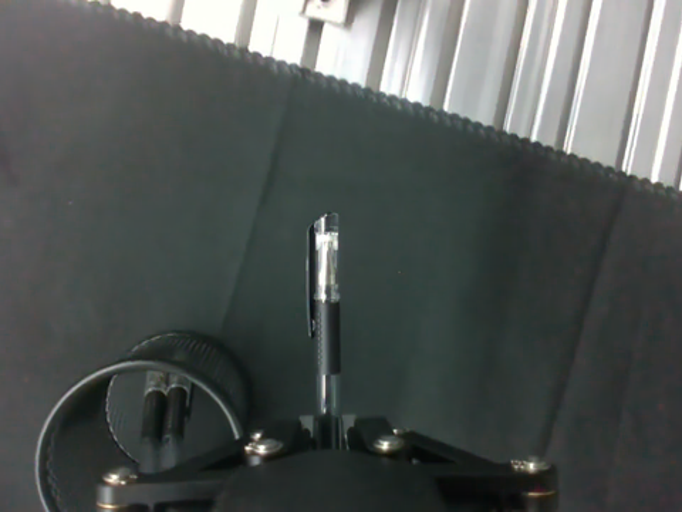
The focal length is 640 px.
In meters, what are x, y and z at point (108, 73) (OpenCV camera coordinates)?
(-0.130, -0.103, 0.361)

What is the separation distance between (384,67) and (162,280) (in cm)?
17.9

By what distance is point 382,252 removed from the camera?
37.9cm

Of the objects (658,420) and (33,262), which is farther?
(658,420)

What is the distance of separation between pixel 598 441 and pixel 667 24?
0.845 ft

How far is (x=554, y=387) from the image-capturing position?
392 mm

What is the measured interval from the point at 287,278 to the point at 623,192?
21.0 centimetres

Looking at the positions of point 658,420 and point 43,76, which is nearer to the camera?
point 43,76

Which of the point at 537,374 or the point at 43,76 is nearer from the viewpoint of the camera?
the point at 43,76

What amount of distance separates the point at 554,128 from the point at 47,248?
0.303m

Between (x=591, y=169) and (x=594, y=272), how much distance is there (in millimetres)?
62

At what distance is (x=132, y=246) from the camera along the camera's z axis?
1.195 feet

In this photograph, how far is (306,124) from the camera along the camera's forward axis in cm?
37.3

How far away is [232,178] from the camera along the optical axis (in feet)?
1.212

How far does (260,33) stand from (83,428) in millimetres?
235

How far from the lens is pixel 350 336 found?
14.89 inches

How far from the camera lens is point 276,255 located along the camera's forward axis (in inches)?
14.68

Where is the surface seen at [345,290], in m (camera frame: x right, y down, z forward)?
(0.003, 0.020, 0.377)

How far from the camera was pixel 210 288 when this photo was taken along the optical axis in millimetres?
369

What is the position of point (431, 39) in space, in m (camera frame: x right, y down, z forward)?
(0.053, -0.128, 0.380)

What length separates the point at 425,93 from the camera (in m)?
0.381
